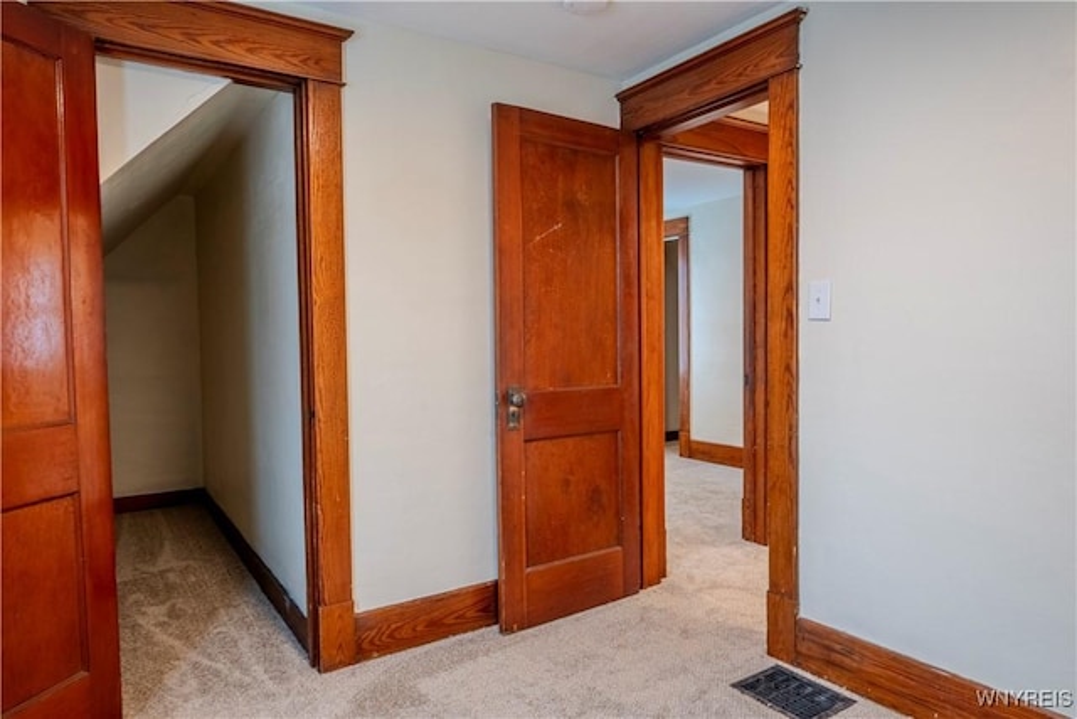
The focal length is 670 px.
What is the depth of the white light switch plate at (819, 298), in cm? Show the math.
Endpoints: (819, 280), (819, 321)
Physical size ≈ 13.4 cm
Apparent size = 321 - 280 = 41 px
Distance = focal length * physical size / apparent size = 670 * 13.4 / 41 = 219.0 cm
